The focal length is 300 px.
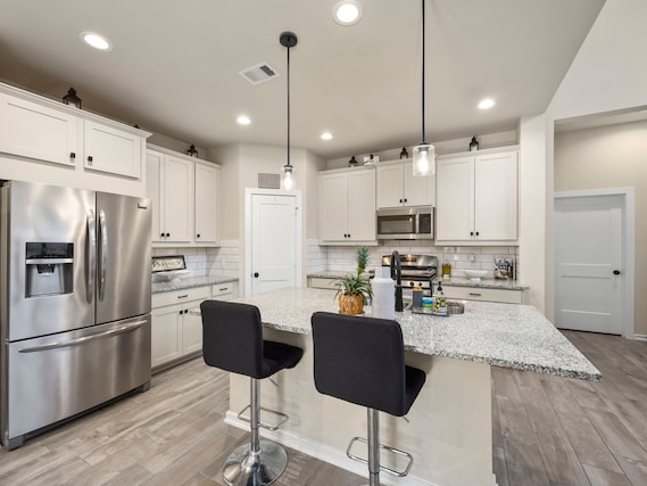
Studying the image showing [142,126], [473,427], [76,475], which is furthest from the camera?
[142,126]

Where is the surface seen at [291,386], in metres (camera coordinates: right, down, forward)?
(-0.21, 0.95, 1.98)

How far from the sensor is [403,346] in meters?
1.14

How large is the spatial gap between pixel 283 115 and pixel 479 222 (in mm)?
2544

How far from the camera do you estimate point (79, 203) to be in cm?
223

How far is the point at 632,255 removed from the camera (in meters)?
3.95

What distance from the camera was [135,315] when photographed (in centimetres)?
262

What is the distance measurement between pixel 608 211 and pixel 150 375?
5.95 meters

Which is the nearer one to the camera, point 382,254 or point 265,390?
point 265,390

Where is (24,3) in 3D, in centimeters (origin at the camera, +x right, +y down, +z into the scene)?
(-170, -136, 173)

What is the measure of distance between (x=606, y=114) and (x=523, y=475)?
368 cm

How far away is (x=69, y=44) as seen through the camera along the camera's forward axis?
6.76ft

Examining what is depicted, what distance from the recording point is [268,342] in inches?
77.3

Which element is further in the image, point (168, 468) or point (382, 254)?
point (382, 254)

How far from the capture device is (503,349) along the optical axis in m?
1.15

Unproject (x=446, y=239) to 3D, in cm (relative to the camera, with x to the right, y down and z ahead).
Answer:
(153, -4, 369)

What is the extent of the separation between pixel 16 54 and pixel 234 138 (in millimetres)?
1986

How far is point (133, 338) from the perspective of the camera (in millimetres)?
2577

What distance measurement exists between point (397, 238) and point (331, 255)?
121 centimetres

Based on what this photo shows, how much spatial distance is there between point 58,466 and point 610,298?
6.09 m

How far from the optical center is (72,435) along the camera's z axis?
210 cm

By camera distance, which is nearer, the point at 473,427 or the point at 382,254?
the point at 473,427

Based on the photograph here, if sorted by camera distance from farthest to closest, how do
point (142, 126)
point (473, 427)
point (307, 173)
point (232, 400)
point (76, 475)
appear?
point (307, 173), point (142, 126), point (232, 400), point (76, 475), point (473, 427)
